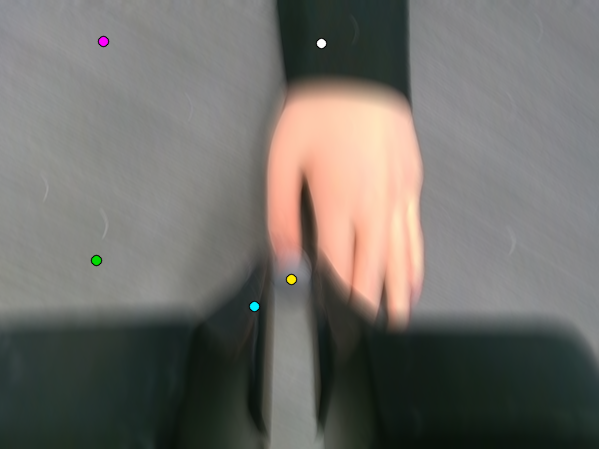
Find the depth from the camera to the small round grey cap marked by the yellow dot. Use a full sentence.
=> The z-distance from the camera to the small round grey cap marked by the yellow dot is 140 millimetres.
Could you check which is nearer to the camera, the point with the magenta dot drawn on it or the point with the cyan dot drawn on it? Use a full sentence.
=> Comparing the point with the magenta dot drawn on it with the point with the cyan dot drawn on it, the nearer to the camera is the point with the cyan dot drawn on it.
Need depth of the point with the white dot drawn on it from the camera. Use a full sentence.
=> The point with the white dot drawn on it appears at a camera distance of 175 millimetres.
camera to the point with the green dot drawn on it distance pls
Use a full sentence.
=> The camera's distance to the point with the green dot drawn on it comes out to 189 millimetres.
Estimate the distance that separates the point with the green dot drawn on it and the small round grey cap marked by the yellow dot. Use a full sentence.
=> The straight-line distance between the point with the green dot drawn on it and the small round grey cap marked by the yellow dot is 114 millimetres.
